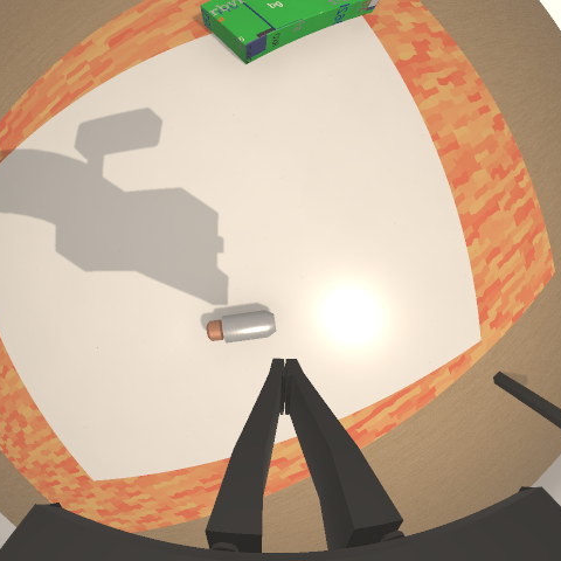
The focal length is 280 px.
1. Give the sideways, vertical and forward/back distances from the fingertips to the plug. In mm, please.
The hand-frame displacement from the fingertips to the plug is 29 mm left, 6 mm up and 72 mm forward.
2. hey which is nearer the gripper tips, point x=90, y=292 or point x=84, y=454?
When point x=90, y=292 and point x=84, y=454 are compared by distance to the fingertips, the closer is point x=90, y=292.
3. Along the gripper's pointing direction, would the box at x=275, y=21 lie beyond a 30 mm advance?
yes
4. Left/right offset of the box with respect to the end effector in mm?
Relative to the jaws, the side-to-side position of the box is 3 mm left.
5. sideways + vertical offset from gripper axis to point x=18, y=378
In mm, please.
Along its own axes, the gripper should go toward point x=18, y=378 by 322 mm left and 81 mm down.
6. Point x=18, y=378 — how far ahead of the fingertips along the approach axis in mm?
Moving straight along its axis, the tool tip reaches the level of point x=18, y=378 after 79 mm.
